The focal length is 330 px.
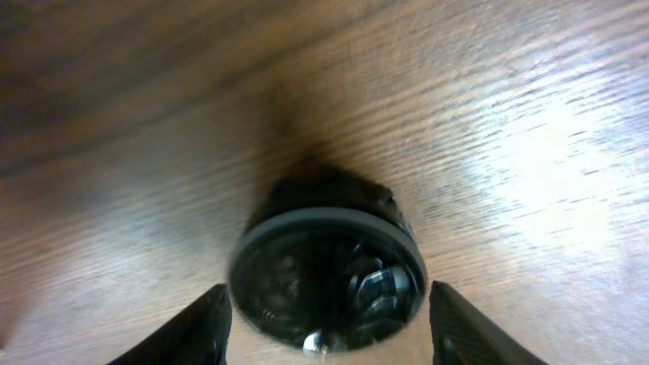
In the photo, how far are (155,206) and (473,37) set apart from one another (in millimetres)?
98

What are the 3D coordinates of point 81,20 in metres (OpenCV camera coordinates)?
(-0.055, -0.037, 0.074)

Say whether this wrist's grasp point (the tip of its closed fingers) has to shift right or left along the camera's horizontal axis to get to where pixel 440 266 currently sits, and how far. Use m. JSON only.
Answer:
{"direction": "right", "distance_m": 0.040}

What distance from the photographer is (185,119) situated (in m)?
0.09

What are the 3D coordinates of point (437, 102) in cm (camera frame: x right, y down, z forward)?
(2.8, -1.9, 8.1)

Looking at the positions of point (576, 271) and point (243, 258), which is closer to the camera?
point (243, 258)

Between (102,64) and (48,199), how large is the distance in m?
0.05

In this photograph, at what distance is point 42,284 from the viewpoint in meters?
0.12

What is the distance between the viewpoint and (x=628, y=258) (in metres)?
0.10

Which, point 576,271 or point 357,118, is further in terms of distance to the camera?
point 576,271

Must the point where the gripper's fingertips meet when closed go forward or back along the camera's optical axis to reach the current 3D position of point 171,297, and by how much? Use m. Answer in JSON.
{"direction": "forward", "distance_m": 0.028}

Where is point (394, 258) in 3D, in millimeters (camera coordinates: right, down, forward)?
(17, 18, 77)

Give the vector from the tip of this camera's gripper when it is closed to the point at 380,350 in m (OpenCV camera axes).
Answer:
(0.025, 0.035, 0.040)

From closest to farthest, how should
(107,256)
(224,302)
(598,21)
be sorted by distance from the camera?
(598,21) → (224,302) → (107,256)

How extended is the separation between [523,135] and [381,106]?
0.04 m

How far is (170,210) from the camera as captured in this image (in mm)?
101

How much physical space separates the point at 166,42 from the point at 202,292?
0.284 feet

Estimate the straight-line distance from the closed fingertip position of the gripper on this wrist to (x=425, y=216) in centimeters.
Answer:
4.0

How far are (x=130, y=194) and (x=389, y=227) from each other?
0.254 ft

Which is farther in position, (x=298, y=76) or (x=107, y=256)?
(x=107, y=256)

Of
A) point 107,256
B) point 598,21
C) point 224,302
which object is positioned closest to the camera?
point 598,21

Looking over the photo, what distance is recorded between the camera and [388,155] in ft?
0.29

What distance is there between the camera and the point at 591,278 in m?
0.11

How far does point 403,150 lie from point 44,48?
0.300ft

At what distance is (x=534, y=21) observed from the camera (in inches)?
2.77

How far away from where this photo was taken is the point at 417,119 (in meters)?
0.08

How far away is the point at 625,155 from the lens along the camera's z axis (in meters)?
0.09
